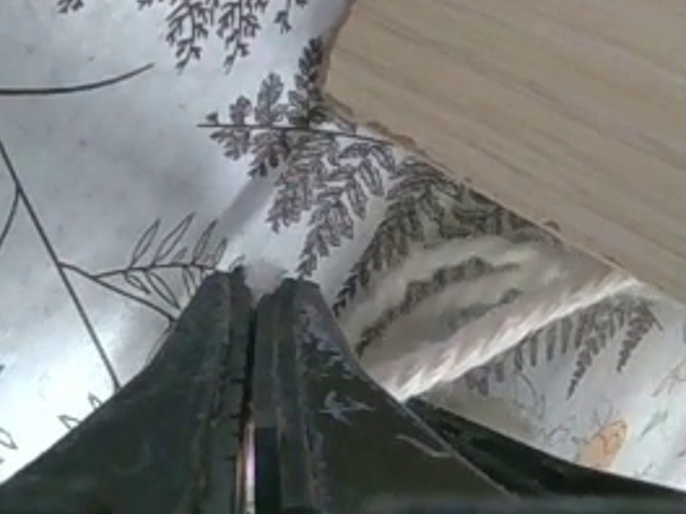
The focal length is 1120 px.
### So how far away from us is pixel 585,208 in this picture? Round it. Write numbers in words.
thirteen centimetres

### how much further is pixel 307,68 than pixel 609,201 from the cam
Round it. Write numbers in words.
three centimetres

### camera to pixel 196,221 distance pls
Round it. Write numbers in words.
sixteen centimetres

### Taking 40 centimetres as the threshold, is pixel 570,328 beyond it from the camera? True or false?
false

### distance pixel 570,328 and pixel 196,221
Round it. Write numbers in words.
twelve centimetres

